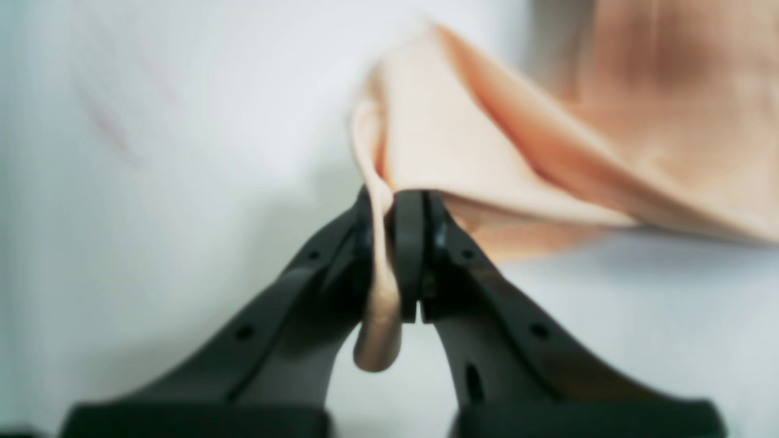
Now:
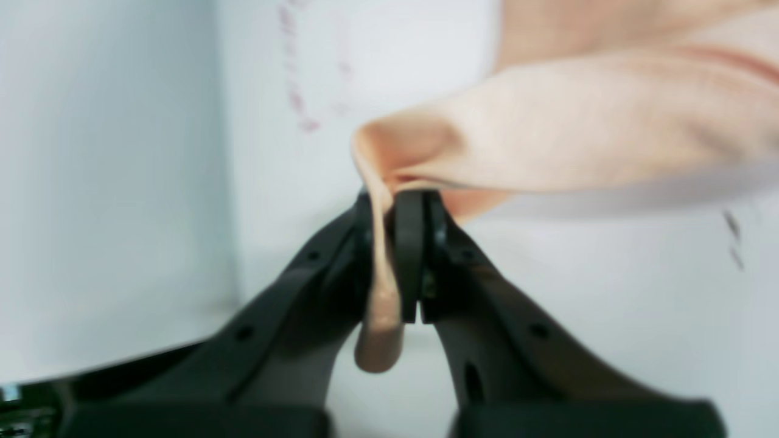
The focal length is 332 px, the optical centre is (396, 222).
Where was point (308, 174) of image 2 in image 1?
[111, 197]
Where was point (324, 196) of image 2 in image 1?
[127, 223]
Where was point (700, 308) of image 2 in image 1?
hidden
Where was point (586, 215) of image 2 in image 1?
hidden
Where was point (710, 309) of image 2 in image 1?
hidden
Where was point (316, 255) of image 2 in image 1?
on the gripper
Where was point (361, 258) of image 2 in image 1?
on the gripper
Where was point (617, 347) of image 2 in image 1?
[413, 355]
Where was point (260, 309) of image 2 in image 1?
on the gripper
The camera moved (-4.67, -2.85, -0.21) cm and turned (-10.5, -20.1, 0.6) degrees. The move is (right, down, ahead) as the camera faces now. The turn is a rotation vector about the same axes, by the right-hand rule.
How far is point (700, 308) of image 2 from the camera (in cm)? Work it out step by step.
Match in image 1: hidden, so can't triangulate
Depth by eye ≈ 15.5 cm
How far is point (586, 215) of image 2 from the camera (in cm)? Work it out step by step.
Match in image 1: hidden, so can't triangulate
Depth by eye ≈ 18.9 cm
